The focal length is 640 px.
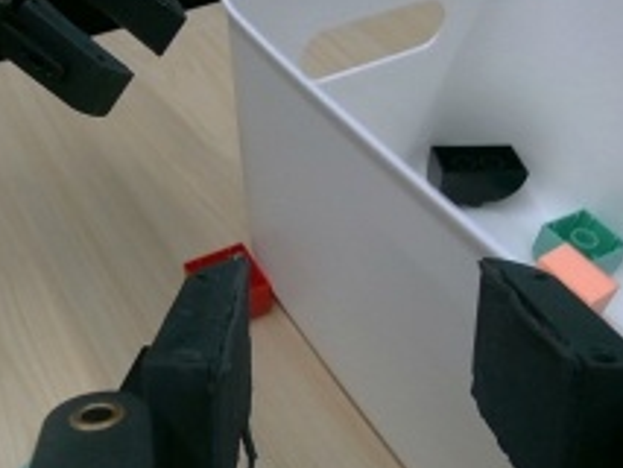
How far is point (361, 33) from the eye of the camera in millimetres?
517

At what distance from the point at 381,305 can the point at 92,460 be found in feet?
0.490

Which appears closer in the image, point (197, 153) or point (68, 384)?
point (68, 384)

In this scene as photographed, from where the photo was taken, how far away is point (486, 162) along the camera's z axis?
1.167ft

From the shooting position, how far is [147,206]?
36.5 cm

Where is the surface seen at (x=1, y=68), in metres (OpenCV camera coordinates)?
(-0.226, -0.120, 0.466)

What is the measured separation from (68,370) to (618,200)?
11.02 inches

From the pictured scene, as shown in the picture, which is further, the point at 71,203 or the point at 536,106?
the point at 71,203

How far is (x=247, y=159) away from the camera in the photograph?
0.862 feet

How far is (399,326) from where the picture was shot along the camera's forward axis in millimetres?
198

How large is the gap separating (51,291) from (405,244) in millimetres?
216

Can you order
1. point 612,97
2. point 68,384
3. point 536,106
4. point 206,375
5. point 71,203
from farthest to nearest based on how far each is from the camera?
point 71,203
point 536,106
point 612,97
point 68,384
point 206,375

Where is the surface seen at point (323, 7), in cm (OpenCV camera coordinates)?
(0.5, -9.5, 27.3)

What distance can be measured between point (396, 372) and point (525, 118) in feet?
0.642

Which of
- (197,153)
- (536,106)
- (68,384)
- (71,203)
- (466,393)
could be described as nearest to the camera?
(466,393)

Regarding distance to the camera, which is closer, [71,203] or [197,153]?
[71,203]

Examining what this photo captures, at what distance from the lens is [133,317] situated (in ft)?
1.011

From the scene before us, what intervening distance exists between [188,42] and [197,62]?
3.2 centimetres

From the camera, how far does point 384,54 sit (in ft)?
1.623

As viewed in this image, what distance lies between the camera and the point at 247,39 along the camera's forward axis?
21.1 centimetres

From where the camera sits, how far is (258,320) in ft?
1.014

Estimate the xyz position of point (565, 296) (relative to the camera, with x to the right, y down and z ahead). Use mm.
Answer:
(34, 9, 86)

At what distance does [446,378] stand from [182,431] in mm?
128
